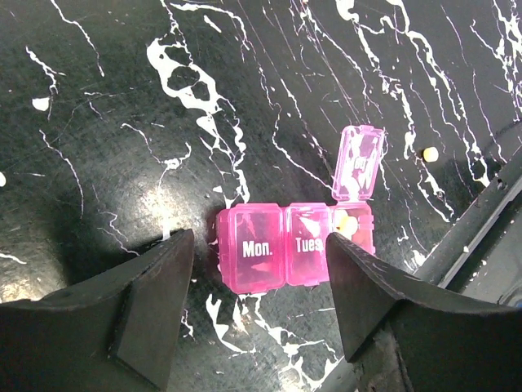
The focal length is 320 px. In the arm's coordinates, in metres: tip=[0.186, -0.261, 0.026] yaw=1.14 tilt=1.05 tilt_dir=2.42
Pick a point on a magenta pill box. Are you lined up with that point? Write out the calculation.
Magenta pill box: pixel (271, 244)
Going straight down, the gripper lands at: (258, 240)
Error right in the image ≈ 0.004 m
Error up in the image ≈ -0.002 m
Image right, in the arm's axes = (cos(yaw), sin(yaw)) = (cos(1.14), sin(1.14)) = (0.418, 0.909)
Image up, in the arm's axes = (-sin(yaw), cos(yaw)) = (-0.909, 0.418)
Move = error right * image right + error up * image up = 0.004 * (0.418, 0.909) + (-0.002) * (-0.909, 0.418) = (0.003, 0.003) m
New position = tip + move = (0.186, -0.261) + (0.003, 0.003) = (0.189, -0.258) m
Length of the move = sqrt(0.003^2 + 0.003^2) = 0.004 m
Lined up (within 0.02 m)? 0.004 < 0.02, so yes
